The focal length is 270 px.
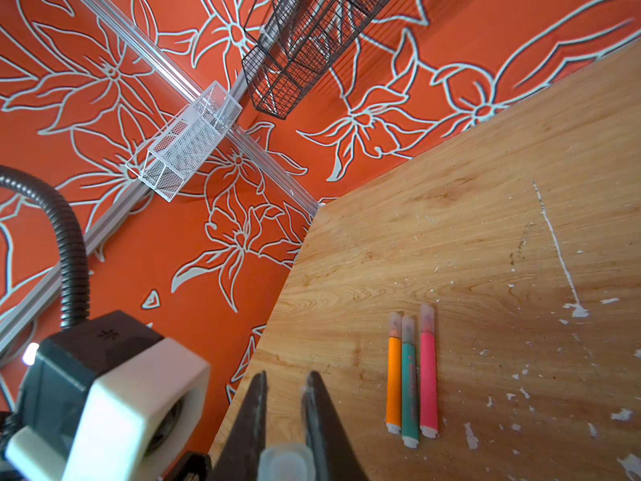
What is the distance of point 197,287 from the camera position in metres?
0.627

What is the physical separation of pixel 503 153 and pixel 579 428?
344 millimetres

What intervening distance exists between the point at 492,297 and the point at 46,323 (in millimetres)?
706

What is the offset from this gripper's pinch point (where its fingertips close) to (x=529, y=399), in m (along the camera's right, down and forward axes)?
(0.186, 0.077, 0.161)

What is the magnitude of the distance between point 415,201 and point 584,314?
30.0cm

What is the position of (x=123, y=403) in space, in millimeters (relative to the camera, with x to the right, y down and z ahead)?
(-52, 40, 66)

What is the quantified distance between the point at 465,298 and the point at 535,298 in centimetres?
6.6

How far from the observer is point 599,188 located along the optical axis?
0.319m

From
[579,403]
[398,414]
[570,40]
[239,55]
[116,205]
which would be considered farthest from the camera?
[239,55]

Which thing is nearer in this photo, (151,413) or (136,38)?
(151,413)

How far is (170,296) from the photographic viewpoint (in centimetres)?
58.4

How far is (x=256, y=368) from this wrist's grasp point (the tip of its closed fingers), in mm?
551

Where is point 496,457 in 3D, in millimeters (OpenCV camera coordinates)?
(142, 167, 248)

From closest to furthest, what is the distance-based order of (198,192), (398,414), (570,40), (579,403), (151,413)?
(151,413)
(579,403)
(398,414)
(570,40)
(198,192)

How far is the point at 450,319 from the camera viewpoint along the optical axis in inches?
13.59

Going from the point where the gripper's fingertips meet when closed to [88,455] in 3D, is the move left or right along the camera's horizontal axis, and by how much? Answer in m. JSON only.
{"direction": "left", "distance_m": 0.049}

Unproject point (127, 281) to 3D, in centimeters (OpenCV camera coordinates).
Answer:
(-41.9, 8.3, 53.4)

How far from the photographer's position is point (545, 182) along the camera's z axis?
36.6 centimetres

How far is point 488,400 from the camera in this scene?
274mm

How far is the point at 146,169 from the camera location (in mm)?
563

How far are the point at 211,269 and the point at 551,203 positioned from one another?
2.087 feet

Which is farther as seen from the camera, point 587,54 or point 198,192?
point 198,192

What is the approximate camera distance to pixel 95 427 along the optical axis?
0.066 meters

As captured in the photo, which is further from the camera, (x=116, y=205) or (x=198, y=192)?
(x=198, y=192)

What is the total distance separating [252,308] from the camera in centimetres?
70.7

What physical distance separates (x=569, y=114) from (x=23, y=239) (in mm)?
900

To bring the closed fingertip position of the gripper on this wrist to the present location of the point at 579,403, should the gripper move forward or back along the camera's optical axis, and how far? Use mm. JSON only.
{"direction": "forward", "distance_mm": 141}
